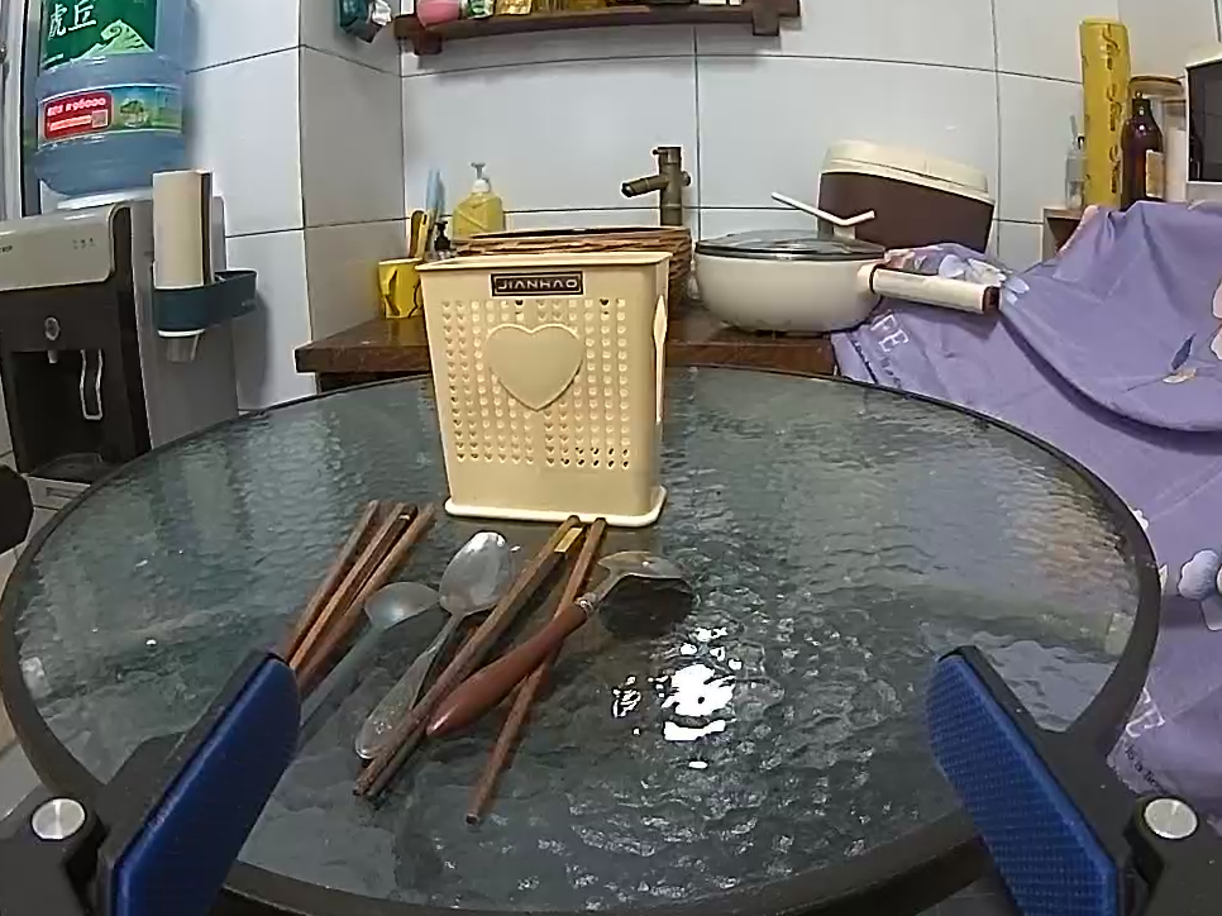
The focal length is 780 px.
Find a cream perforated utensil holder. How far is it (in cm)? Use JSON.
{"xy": [549, 349], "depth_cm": 43.5}
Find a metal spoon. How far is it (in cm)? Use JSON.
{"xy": [480, 572], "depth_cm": 37.1}
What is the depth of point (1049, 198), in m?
1.319
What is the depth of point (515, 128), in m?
1.441
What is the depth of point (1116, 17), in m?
1.181
